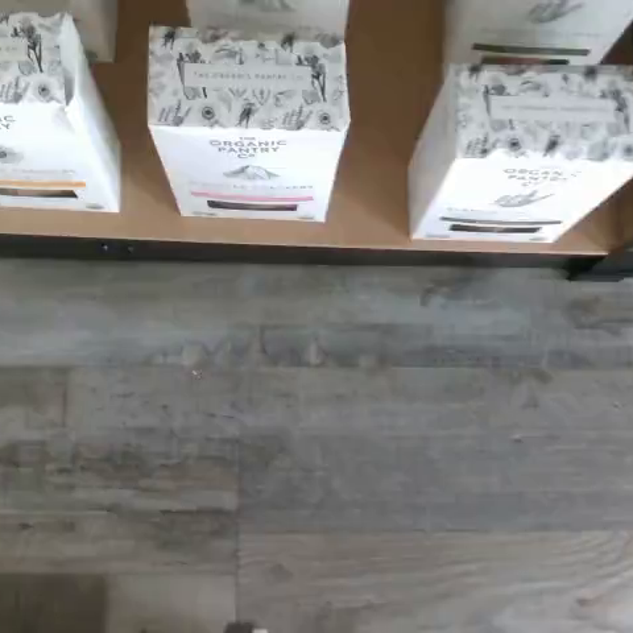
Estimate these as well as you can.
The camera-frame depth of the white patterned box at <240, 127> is forty-eight centimetres.
